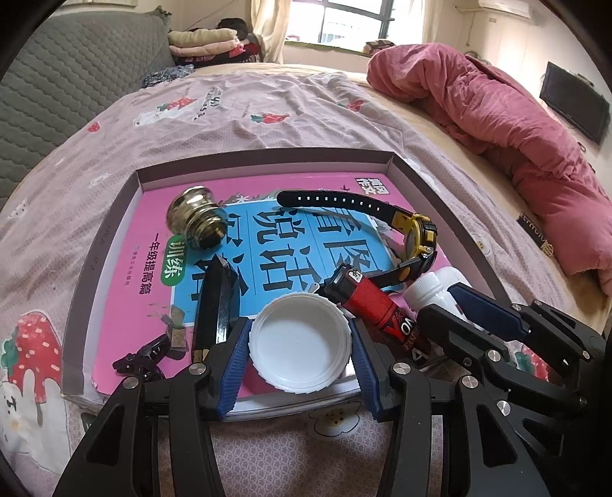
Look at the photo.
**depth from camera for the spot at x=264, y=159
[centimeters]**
roughly 23.1cm

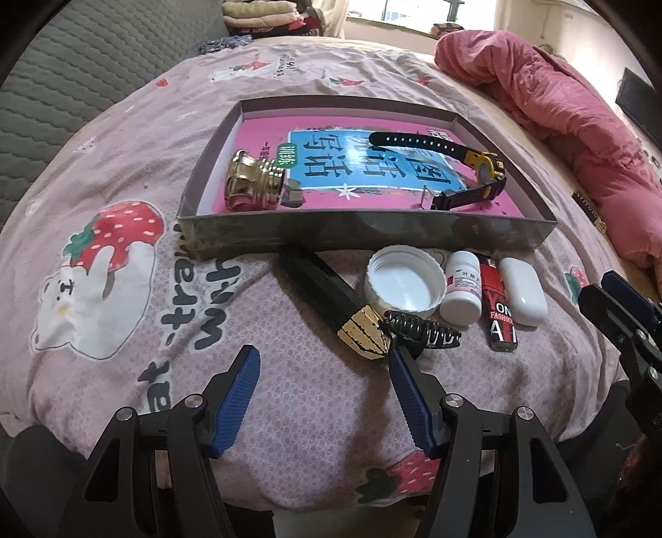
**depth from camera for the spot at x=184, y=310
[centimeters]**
roughly 13.3cm

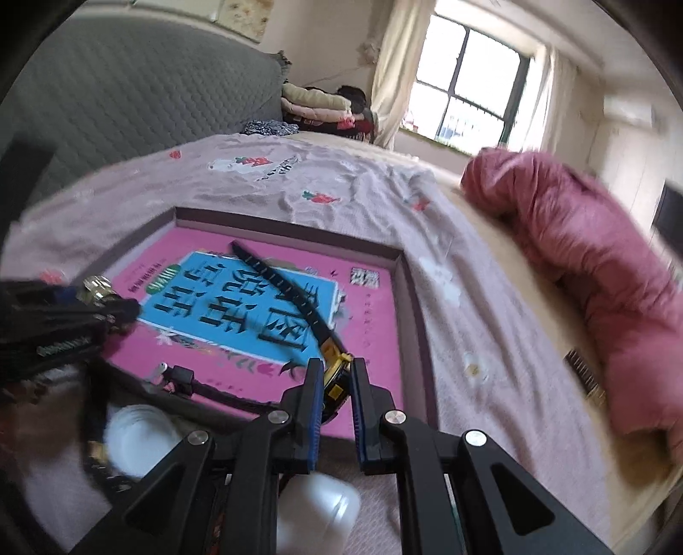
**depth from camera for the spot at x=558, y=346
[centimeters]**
roughly 29.6cm

